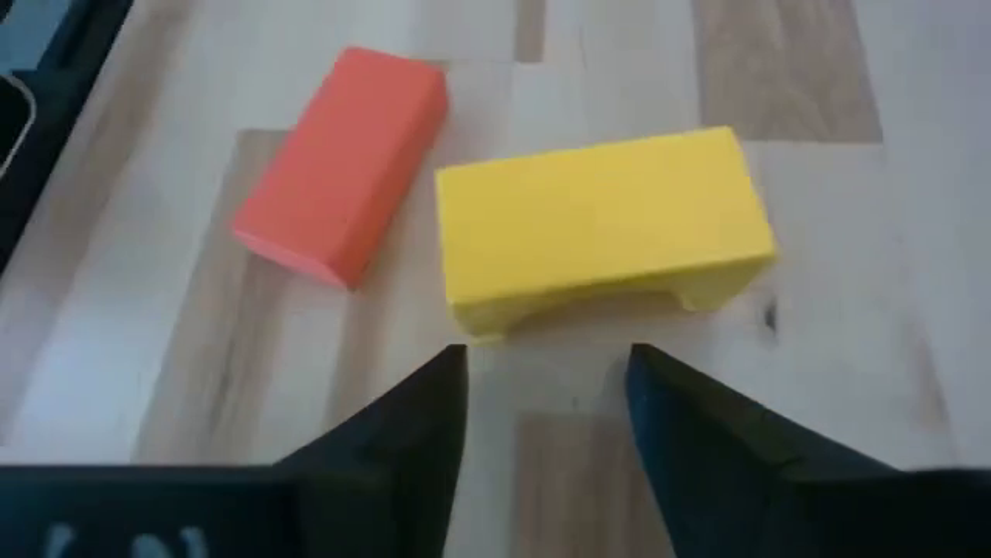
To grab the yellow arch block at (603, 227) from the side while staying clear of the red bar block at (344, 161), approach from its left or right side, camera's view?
right
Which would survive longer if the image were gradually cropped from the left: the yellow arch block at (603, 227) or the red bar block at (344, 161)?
the yellow arch block
